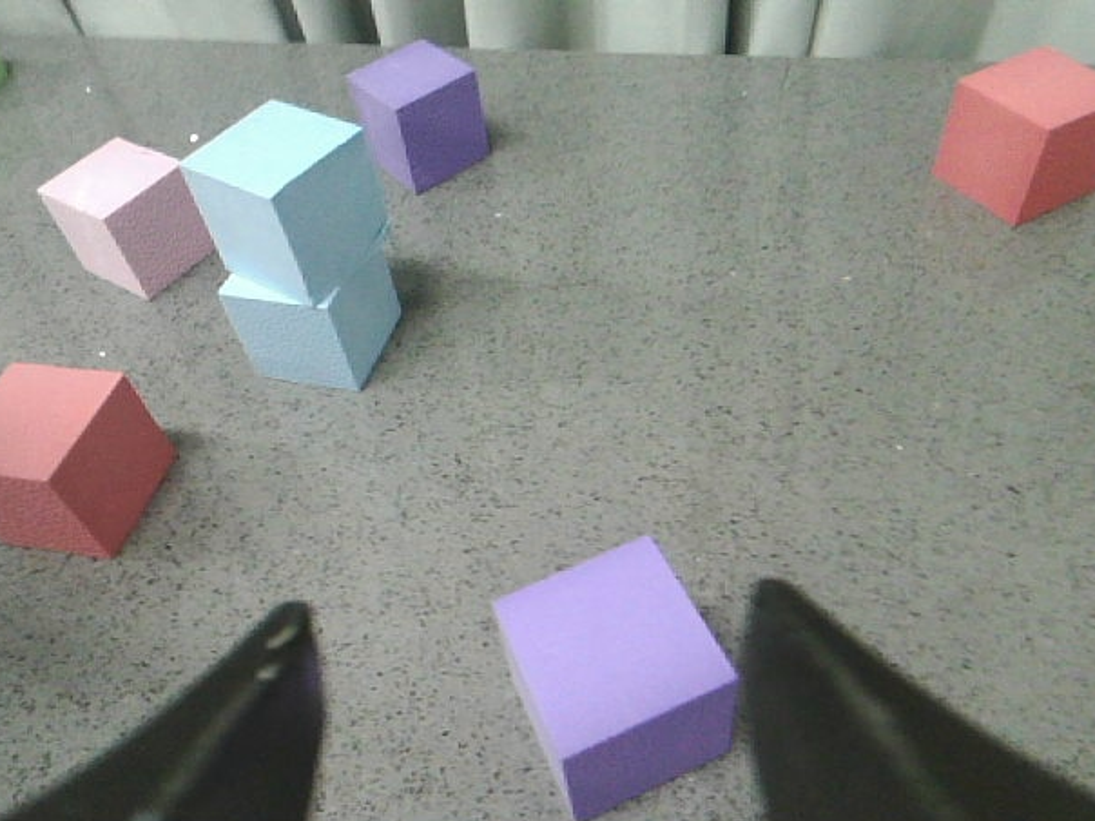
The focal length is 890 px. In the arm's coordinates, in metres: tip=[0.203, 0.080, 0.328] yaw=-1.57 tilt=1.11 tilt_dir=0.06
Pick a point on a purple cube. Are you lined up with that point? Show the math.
Purple cube: at (628, 684)
Spot straight below the gripper: below the picture
Gap right in the picture ≈ 0.007 m
Gap up in the picture ≈ 0.072 m
Picture right, in the arm's axes = (cos(yaw), sin(yaw)) = (cos(-1.57), sin(-1.57)) = (0.001, -1.000)
Picture up, in the arm's axes = (-sin(yaw), cos(yaw)) = (1.000, 0.001)
Move = gap right * picture right + gap up * picture up = 0.007 * (0.001, -1.000) + 0.072 * (1.000, 0.001) = (0.072, -0.007) m
Goal = tip + move = (0.203, 0.080) + (0.072, -0.007) = (0.275, 0.073) m
Length of the move = sqrt(0.072^2 + (-0.007)^2) = 0.072 m
Lined up (within 0.02 m)? 0.072 >= 0.02, so no
